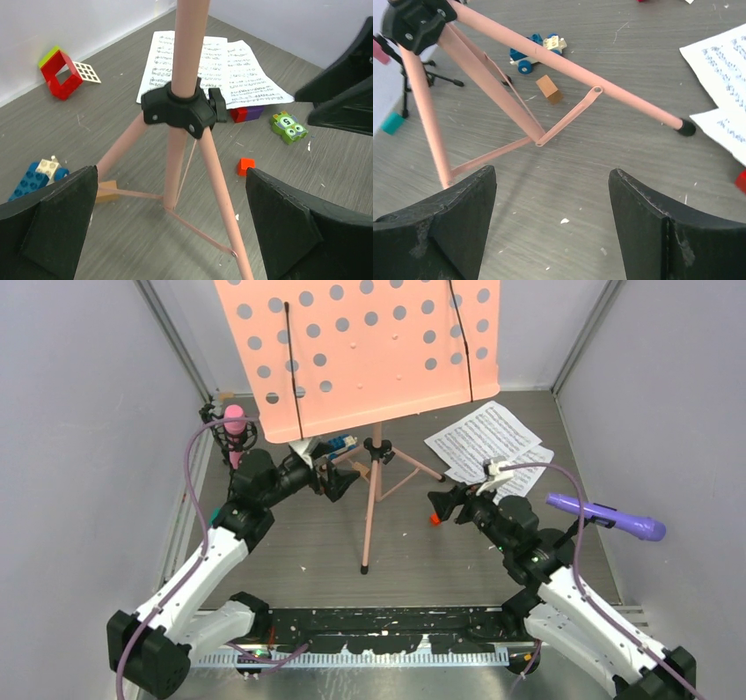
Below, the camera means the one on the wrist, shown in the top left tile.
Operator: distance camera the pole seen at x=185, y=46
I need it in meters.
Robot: The pole seen at x=185, y=46 has a depth from the camera of 0.167 meters.
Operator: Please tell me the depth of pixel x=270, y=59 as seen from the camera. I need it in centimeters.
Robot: The distance between the lens and pixel x=270, y=59 is 70.3 centimeters.
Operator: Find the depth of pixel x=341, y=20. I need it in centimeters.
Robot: The z-distance from the camera to pixel x=341, y=20 is 63.0 centimeters.
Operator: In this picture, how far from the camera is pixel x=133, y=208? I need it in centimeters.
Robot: The range from the camera to pixel x=133, y=208 is 41.6 centimeters.
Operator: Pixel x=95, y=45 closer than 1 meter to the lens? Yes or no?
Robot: Yes.
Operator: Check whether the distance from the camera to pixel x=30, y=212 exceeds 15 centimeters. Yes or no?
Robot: No.
